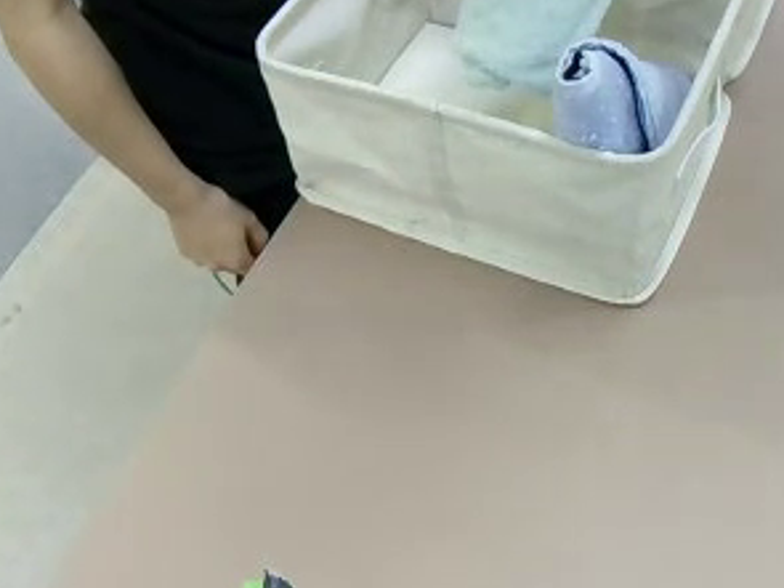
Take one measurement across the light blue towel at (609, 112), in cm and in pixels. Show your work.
Physical span ≈ 5.8 cm
Edges: (596, 147), (634, 53)
Span in pixels = sqrt((634 - 596)^2 + (147 - 53)^2) = 101 px
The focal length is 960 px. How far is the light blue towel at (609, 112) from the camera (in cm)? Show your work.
Depth = focal length * physical span / span in pixels = 960 * 5.8 / 101 = 55.1 cm
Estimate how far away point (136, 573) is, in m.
0.558
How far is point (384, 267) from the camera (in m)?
0.667
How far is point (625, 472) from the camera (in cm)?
57.2
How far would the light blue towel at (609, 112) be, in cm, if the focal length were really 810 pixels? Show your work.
Depth = focal length * physical span / span in pixels = 810 * 5.8 / 101 = 46.5 cm
